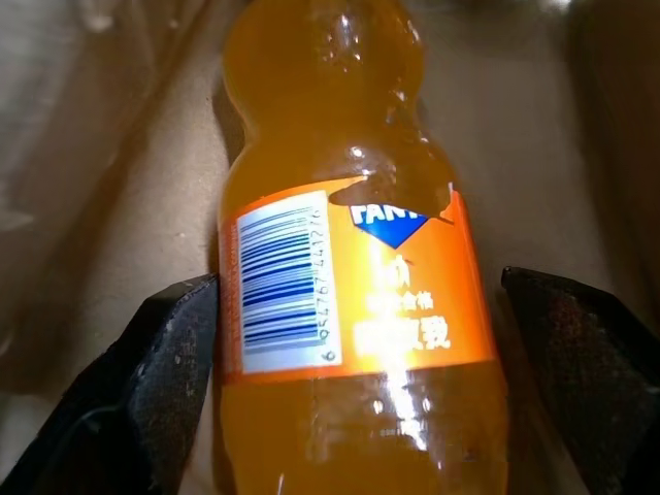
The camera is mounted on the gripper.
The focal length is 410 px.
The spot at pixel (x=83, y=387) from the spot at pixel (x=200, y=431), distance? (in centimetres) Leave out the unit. 3.9
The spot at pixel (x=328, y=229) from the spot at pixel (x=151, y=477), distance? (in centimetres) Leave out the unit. 5.1
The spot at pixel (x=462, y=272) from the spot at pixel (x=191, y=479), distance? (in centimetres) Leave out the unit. 7.5
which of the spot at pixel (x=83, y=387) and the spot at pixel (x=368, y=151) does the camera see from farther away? spot at pixel (x=368, y=151)
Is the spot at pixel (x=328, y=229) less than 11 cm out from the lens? Yes.
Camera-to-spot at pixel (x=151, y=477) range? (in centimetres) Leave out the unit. 6.5
